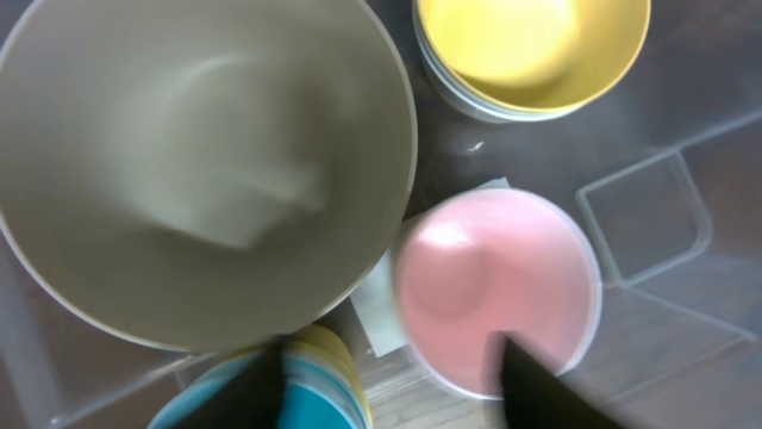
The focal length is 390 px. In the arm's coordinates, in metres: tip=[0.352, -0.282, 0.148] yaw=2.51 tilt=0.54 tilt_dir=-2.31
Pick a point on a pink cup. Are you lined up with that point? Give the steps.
Pink cup: pixel (498, 273)
Where the gripper would land: (366, 289)
Error right in the picture: about 0.082 m
Error up in the picture: about 0.010 m
Picture right, in the arm's axes = (cos(yaw), sin(yaw)) = (cos(2.51), sin(2.51)) = (-0.807, 0.590)
Picture up, in the arm's axes = (-sin(yaw), cos(yaw)) = (-0.590, -0.807)
Move = error right * picture right + error up * picture up = 0.082 * (-0.807, 0.590) + 0.010 * (-0.590, -0.807) = (-0.072, 0.040) m
New position = tip + move = (0.352, -0.282) + (-0.072, 0.040) = (0.280, -0.242) m
Distance to move = sqrt((-0.072)^2 + 0.040^2) = 0.082 m
Lined up (within 0.02 m)? 0.082 >= 0.02, so no
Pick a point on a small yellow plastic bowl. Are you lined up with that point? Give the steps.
Small yellow plastic bowl: pixel (536, 53)
Where the gripper would land: (366, 289)
Error right in the picture: about 0.103 m
Error up in the picture: about 0.146 m
Picture right, in the arm's axes = (cos(yaw), sin(yaw)) = (cos(2.51), sin(2.51)) = (-0.807, 0.590)
Picture up, in the arm's axes = (-sin(yaw), cos(yaw)) = (-0.590, -0.807)
Move = error right * picture right + error up * picture up = 0.103 * (-0.807, 0.590) + 0.146 * (-0.590, -0.807) = (-0.169, -0.057) m
New position = tip + move = (0.352, -0.282) + (-0.169, -0.057) = (0.183, -0.339) m
Distance to move = sqrt((-0.169)^2 + (-0.057)^2) = 0.178 m
Lined up (within 0.02 m)? 0.178 >= 0.02, so no
